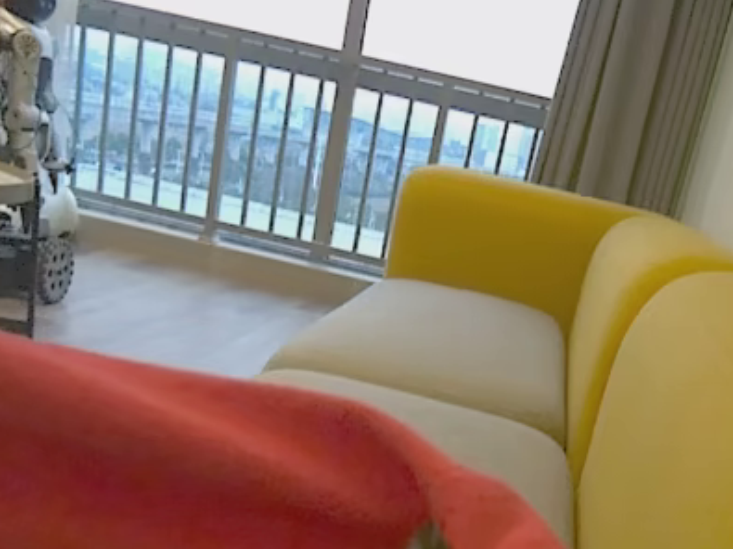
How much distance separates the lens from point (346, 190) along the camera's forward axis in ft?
13.199

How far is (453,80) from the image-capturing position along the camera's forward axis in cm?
387.3

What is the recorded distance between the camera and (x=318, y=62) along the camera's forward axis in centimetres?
398.3

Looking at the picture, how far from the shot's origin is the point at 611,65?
352.4cm

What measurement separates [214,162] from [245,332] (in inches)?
46.74

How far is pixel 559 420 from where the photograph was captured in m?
1.641

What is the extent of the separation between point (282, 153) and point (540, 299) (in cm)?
166.3

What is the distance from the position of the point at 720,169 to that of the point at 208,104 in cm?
220.1

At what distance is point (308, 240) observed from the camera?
13.342 ft

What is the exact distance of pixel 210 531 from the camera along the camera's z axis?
0.129 metres

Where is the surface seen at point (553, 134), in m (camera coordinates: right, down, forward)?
(0.718, -0.524, 3.613)

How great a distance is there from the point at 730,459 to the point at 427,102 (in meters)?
3.344

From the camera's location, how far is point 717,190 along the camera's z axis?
272.4 centimetres

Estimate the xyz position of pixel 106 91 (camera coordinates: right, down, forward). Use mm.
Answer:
(-1074, -737, 4197)

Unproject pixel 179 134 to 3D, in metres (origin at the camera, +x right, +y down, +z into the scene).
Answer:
(-0.773, -0.562, 4.139)

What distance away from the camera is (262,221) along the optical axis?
4101 millimetres
